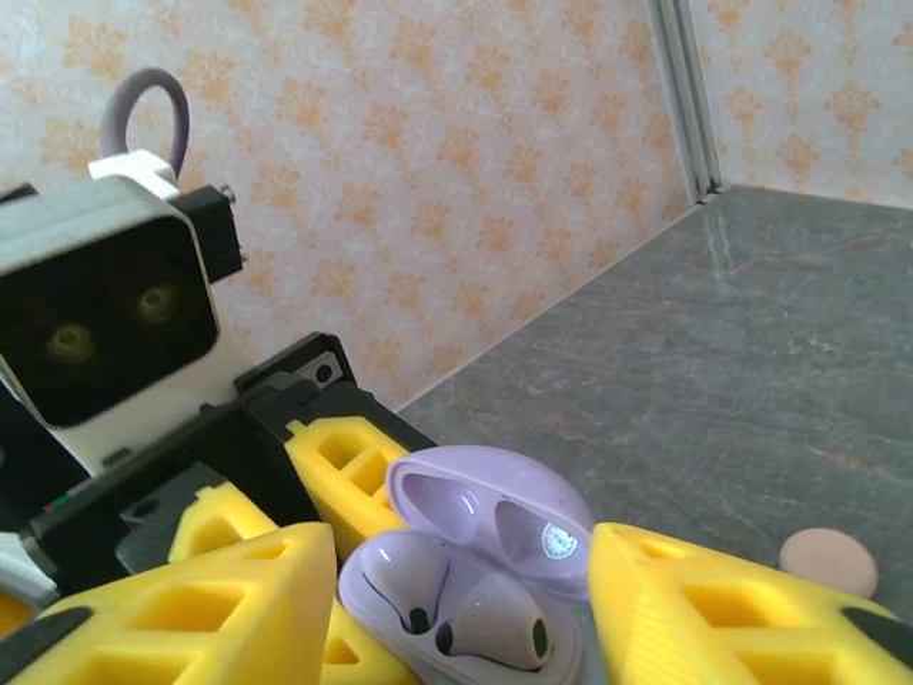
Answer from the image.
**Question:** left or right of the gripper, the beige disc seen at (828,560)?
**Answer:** right

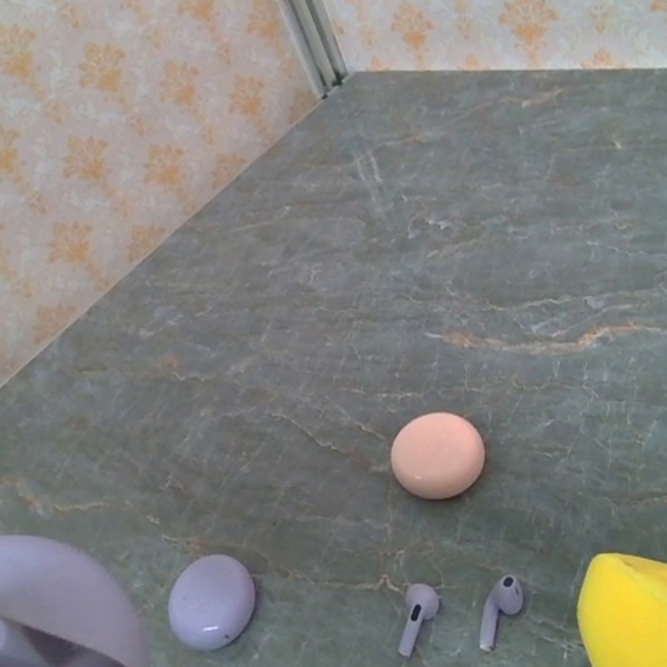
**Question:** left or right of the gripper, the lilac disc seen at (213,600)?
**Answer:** left

